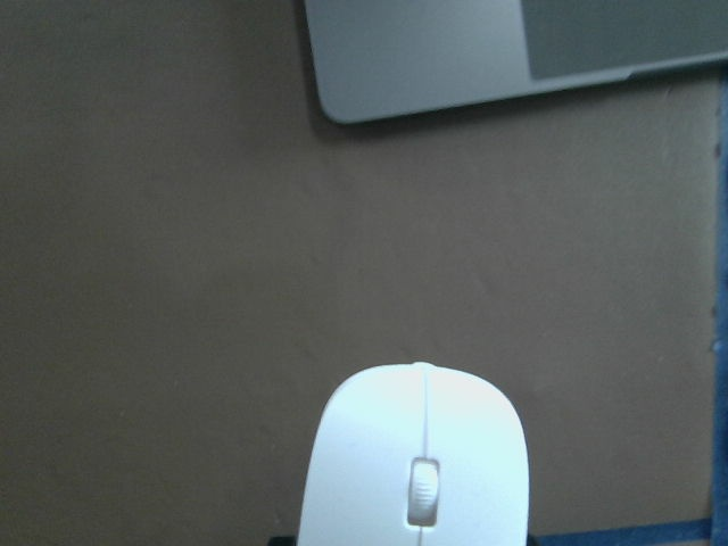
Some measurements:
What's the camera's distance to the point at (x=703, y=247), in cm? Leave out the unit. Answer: 23.8
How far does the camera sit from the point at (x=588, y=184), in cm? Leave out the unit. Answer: 23.5
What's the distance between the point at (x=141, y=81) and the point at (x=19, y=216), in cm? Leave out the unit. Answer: 7.6
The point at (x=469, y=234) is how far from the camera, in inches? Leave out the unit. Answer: 9.2
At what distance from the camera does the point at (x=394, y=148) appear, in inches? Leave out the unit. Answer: 9.0
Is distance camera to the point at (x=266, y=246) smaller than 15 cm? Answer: No
